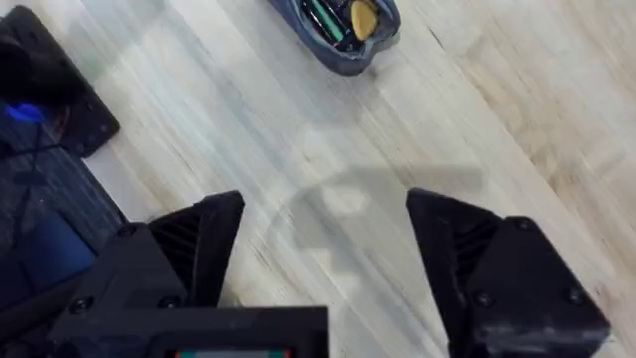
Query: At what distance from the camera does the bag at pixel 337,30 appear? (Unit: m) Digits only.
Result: 0.41
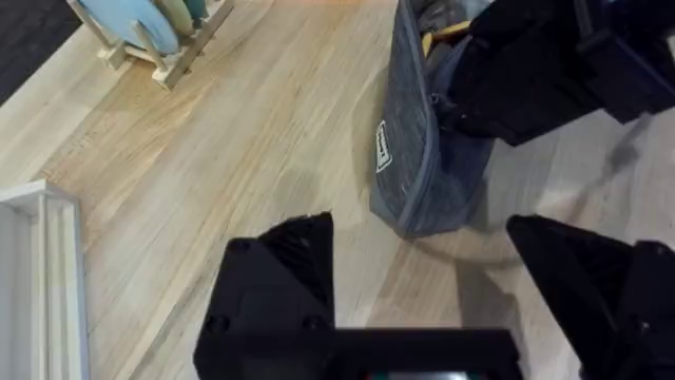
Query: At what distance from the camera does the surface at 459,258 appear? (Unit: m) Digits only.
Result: 0.30
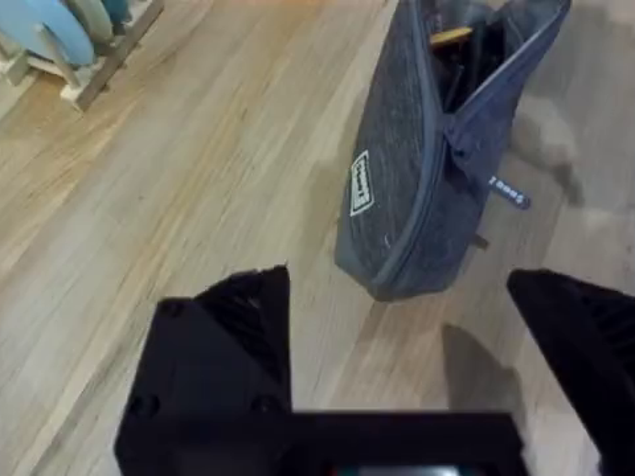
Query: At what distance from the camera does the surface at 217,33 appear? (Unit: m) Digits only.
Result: 0.41
